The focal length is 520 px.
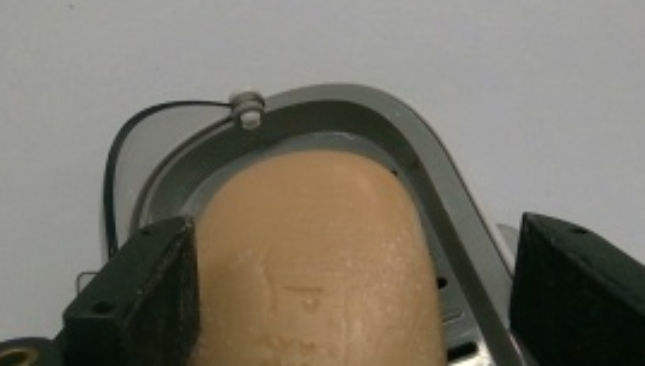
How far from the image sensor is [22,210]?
0.581 feet

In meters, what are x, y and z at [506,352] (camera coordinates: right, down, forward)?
(0.037, 0.035, 0.105)

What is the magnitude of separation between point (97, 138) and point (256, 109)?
0.085 meters

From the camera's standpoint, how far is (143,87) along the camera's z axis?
0.211 meters

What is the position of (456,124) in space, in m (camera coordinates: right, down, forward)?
(0.051, -0.022, 0.206)

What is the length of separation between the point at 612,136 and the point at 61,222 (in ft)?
0.672

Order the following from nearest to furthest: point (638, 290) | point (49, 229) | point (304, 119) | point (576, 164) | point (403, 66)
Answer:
point (638, 290), point (304, 119), point (49, 229), point (576, 164), point (403, 66)

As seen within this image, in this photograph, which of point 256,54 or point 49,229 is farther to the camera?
point 256,54

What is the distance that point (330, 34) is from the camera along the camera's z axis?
232 millimetres

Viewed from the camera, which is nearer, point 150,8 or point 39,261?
point 39,261

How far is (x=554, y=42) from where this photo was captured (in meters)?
0.234

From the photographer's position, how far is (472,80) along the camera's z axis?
219 mm

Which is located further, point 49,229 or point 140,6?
point 140,6

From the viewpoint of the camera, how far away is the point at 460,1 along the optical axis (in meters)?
0.248

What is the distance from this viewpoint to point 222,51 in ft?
0.737

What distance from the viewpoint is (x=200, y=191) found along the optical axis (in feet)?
0.482

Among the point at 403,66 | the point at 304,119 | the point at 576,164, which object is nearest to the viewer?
the point at 304,119

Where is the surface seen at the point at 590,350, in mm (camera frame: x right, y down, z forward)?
(38, 24, 74)

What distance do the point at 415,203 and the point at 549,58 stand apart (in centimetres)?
13.1

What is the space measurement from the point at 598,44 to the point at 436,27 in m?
0.069

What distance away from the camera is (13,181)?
184 mm

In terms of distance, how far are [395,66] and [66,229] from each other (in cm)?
14.3
